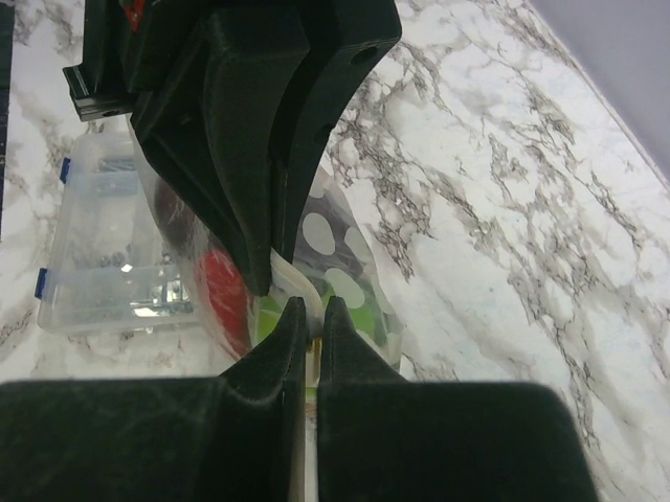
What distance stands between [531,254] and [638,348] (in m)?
0.13

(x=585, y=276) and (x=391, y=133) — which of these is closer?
(x=585, y=276)

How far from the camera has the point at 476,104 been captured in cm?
50.7

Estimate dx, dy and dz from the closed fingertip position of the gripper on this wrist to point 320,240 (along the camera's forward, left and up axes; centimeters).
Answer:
(10.5, 0.4, 2.8)

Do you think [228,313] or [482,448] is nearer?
[482,448]

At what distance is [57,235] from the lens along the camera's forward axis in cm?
36.4

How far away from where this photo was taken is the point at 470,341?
1.236ft

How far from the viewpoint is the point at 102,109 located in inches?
5.54

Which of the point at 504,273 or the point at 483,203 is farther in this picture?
the point at 483,203

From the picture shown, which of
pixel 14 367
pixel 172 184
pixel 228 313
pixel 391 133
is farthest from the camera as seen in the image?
pixel 391 133

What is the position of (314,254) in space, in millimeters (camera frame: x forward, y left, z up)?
(243, 14, -1)

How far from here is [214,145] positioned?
0.363 feet

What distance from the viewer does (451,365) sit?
36.6cm

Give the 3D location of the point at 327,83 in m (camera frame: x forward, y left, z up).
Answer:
(0.111, 0.003, 0.046)

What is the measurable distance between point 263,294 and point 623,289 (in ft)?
1.28

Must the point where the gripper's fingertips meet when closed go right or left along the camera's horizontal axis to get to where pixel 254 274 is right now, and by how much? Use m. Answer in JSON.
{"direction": "left", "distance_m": 0.028}

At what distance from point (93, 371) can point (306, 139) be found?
1.078 ft

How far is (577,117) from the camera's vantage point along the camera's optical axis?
50.5 cm

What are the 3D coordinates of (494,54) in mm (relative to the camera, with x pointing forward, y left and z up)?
(548, -211, 267)

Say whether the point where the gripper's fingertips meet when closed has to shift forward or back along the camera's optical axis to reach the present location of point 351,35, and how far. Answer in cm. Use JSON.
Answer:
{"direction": "back", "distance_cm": 5.2}

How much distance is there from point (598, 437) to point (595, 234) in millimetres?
204

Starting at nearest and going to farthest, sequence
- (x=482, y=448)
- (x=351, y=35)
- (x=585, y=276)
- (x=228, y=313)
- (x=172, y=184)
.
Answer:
1. (x=482, y=448)
2. (x=351, y=35)
3. (x=172, y=184)
4. (x=228, y=313)
5. (x=585, y=276)

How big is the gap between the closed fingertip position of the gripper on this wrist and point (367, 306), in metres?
0.10

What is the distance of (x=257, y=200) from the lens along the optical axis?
5.42 inches

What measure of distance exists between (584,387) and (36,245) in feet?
1.75

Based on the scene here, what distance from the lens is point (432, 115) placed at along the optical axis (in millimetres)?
495

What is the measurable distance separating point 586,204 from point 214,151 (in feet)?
1.50
